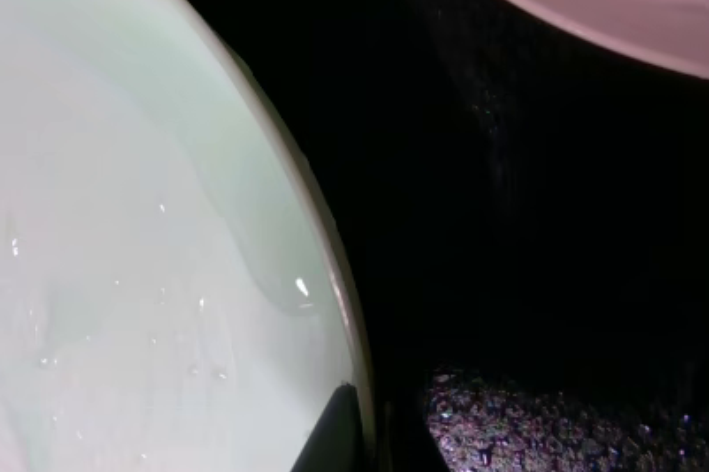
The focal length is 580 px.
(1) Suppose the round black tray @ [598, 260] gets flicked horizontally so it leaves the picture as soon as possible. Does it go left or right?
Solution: right
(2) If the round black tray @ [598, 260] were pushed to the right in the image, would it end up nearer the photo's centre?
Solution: no
